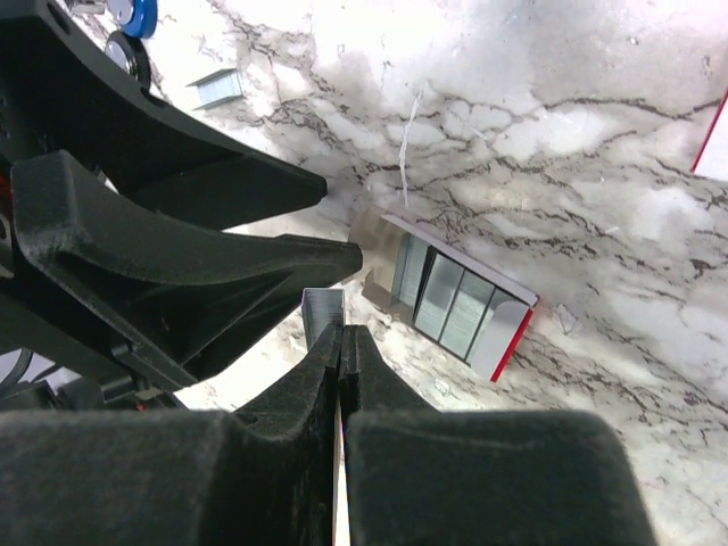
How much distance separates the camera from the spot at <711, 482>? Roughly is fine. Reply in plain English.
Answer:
The depth at the spot at <711, 482> is 14cm.
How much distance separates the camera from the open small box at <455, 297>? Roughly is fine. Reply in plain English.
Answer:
The depth at the open small box at <455, 297> is 17cm.
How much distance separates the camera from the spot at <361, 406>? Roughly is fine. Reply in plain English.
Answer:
The depth at the spot at <361, 406> is 8cm.
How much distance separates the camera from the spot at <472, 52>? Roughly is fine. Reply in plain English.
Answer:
The depth at the spot at <472, 52> is 14cm.
